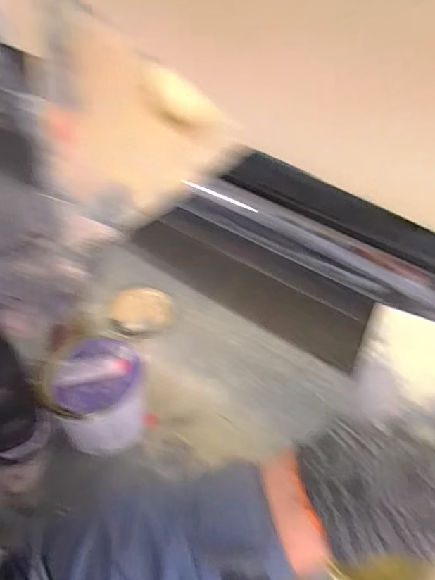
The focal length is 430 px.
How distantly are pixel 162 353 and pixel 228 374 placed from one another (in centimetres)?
14.2

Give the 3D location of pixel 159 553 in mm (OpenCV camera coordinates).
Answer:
(-33, 152, 247)

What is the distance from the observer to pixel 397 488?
0.674 feet

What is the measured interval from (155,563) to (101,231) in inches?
7.73

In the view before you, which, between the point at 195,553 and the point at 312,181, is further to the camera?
the point at 312,181

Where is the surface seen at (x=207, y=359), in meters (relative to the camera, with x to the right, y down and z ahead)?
(-0.021, 0.142, 0.877)

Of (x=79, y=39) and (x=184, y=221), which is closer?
(x=79, y=39)

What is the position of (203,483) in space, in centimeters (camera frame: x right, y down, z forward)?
(-0.9, 12.4, 27.6)

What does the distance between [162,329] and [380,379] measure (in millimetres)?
716

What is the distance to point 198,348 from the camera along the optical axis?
2.942 ft

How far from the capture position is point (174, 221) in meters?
0.611

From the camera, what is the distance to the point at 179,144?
0.714 ft

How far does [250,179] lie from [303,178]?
0.076m

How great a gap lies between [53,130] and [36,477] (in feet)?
1.967

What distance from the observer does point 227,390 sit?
2.688ft

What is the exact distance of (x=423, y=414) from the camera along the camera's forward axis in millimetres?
237

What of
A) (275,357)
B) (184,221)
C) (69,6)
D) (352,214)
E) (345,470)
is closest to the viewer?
(69,6)

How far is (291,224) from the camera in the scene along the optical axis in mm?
480

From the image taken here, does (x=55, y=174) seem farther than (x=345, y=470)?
Yes

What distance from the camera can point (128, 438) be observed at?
2.315ft

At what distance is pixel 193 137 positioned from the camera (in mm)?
213

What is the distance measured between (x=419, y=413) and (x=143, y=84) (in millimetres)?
227

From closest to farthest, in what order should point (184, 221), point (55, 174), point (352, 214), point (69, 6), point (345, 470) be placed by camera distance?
point (69, 6) → point (345, 470) → point (55, 174) → point (352, 214) → point (184, 221)
